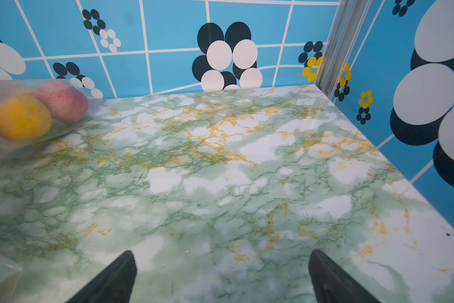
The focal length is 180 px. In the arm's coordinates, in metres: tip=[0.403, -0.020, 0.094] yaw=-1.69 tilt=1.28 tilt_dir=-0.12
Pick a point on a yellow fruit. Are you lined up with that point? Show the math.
Yellow fruit: at (19, 116)
Going straight down, the gripper lands at: (219, 299)
Error right in the picture ≈ -0.266 m
Error up in the picture ≈ 0.170 m
Picture right, in the arm's axes = (cos(yaw), sin(yaw)) = (cos(-1.69), sin(-1.69)) = (-0.119, -0.993)
Picture up, in the arm's axes = (-sin(yaw), cos(yaw)) = (0.993, -0.119)
Move = error right · picture right + error up · picture up = -0.266 · (-0.119, -0.993) + 0.170 · (0.993, -0.119) = (0.200, 0.244) m
Goal = tip + move = (0.403, -0.020) + (0.200, 0.244) = (0.603, 0.224) m
Distance to move = √(0.200² + 0.244²) = 0.315 m
Lined up (within 0.02 m)? 0.315 ≥ 0.02, so no
